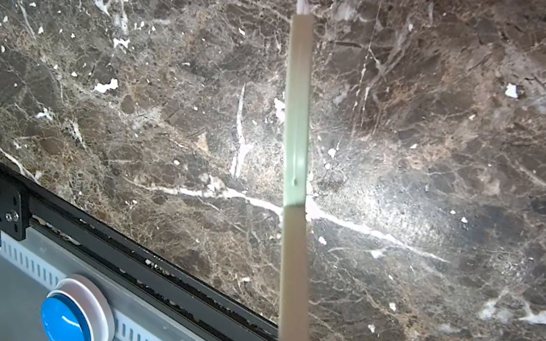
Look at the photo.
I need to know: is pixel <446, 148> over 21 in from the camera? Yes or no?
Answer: no
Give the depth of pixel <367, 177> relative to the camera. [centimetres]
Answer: 26.0
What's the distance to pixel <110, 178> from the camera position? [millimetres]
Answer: 384
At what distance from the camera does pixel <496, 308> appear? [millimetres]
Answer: 242
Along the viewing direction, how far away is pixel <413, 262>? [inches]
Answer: 10.3
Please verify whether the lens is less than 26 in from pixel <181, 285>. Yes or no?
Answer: yes
